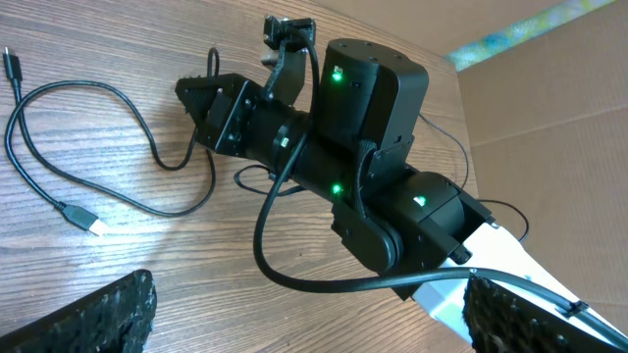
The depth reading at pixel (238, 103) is 0.252 metres.
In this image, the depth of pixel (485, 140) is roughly 0.829 metres.
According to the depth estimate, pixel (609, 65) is 0.643 metres from the camera.
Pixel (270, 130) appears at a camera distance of 0.261 metres.
